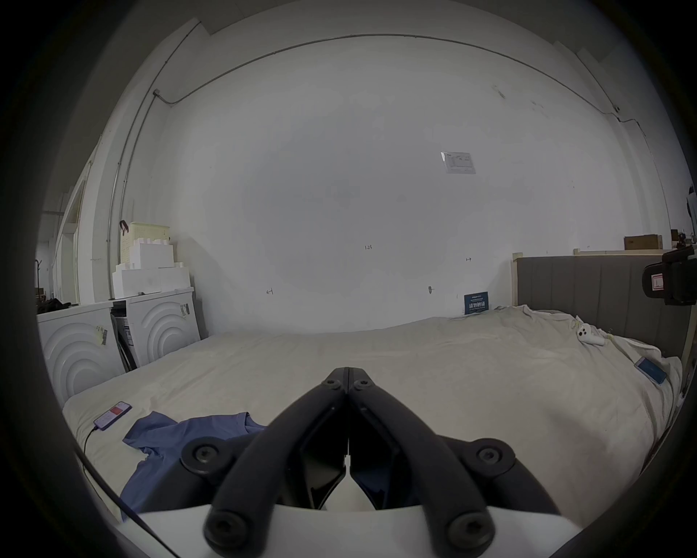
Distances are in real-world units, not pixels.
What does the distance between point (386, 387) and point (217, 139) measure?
1991 mm

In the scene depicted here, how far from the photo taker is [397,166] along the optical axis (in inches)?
44.13

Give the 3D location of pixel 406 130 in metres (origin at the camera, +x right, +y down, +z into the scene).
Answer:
(0.375, -0.979, 1.094)

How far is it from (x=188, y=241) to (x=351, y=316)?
4.553ft

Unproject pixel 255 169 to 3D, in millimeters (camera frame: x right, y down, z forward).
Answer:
(-647, -757, 1191)

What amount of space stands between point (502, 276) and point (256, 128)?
202.4cm

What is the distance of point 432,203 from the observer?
3.672ft

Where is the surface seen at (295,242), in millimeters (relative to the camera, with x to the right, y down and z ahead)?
(-322, -221, 1203)

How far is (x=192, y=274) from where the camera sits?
4.265 ft

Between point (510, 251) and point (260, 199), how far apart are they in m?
1.696

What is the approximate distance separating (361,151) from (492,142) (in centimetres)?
98.4

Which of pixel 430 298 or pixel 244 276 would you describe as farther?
pixel 244 276

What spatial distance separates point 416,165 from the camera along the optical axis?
1110mm

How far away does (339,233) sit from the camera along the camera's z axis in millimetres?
1177

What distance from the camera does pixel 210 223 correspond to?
125.5 cm

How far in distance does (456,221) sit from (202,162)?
1963mm

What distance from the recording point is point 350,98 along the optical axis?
1.099 meters

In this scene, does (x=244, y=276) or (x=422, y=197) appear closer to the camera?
(x=422, y=197)

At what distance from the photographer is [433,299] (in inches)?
45.33

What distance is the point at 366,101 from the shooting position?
109.4 cm
